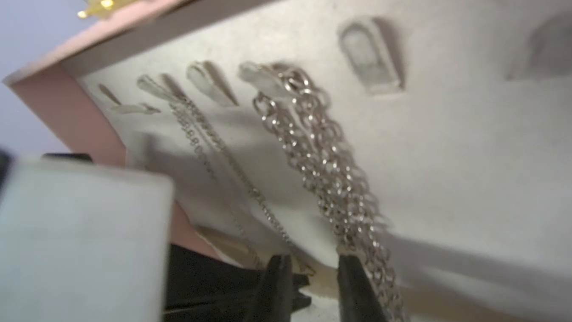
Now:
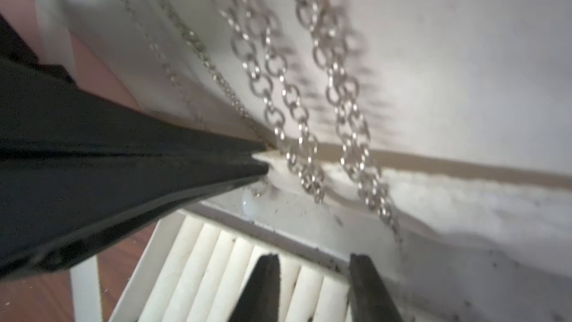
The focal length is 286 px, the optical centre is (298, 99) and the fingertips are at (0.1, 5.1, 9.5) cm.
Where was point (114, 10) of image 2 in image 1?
[192, 161]
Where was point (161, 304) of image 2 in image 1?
out of view
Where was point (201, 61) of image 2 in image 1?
[260, 206]
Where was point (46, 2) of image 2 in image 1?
[134, 149]
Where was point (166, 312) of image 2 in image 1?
out of view
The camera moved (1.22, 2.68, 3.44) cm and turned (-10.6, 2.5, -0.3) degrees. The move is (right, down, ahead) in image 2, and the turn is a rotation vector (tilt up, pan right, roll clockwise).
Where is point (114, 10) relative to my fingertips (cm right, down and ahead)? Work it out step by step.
Same point in image 1: (192, 161)
Lens distortion: small, but non-square pixels can throw off triangulation
Depth ≈ 10.7 cm
Right of the camera ≈ -6.9 cm
Down from the camera ≈ -3.1 cm
Offset = (right, down, depth) − fingertips = (-6.9, -3.1, 10.7) − (0.1, 5.1, 9.5) = (-7.0, -8.2, 1.2) cm
If I closed now, would that point be between the fingertips? no
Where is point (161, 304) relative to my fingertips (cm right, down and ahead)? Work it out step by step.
Same point in image 1: out of view, so can't triangulate
Depth ≈ 15.8 cm
Right of the camera ≈ -7.7 cm
Down from the camera ≈ 10.6 cm
Offset = (right, down, depth) − fingertips = (-7.7, 10.6, 15.8) − (0.1, 5.1, 9.5) = (-7.8, 5.5, 6.3) cm
If I closed now, would that point be between the fingertips? no
